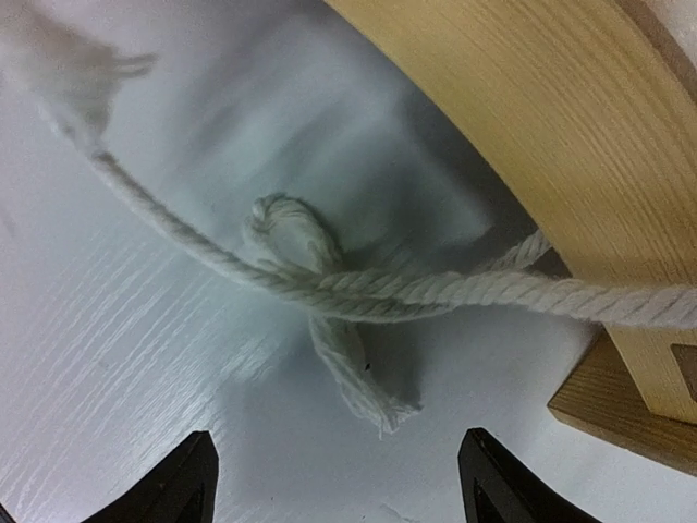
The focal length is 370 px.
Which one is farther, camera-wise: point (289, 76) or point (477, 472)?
point (289, 76)
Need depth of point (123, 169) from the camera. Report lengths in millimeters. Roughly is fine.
I'd say 124 mm.
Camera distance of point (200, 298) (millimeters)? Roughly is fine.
I'd estimate 121 mm.
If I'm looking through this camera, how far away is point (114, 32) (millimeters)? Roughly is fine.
Roughly 130 mm from the viewpoint.
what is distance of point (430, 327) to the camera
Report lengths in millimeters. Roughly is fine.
About 127 mm from the camera.
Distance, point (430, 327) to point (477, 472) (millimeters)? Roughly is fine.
Estimated: 56 mm.
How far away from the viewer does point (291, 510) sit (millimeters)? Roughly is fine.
I'd estimate 115 mm.
